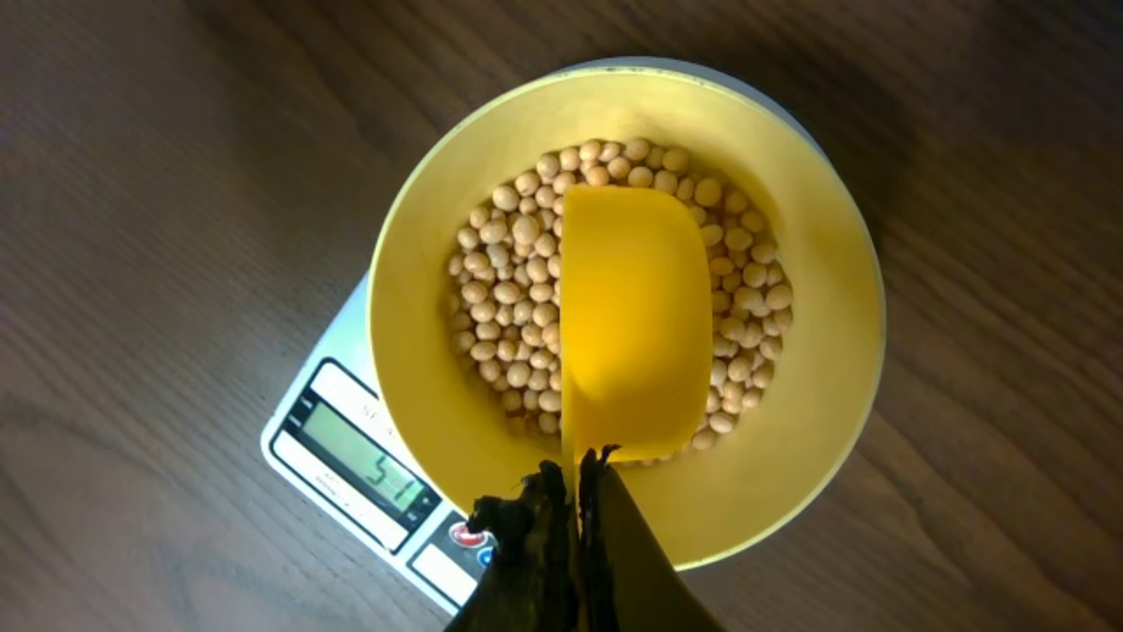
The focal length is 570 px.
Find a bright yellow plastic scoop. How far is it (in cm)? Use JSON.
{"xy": [637, 323], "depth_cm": 11.5}
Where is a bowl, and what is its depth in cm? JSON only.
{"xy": [720, 497], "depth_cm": 15.0}
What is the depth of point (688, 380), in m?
0.12
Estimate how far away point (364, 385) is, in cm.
21.1
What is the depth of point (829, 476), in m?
0.13
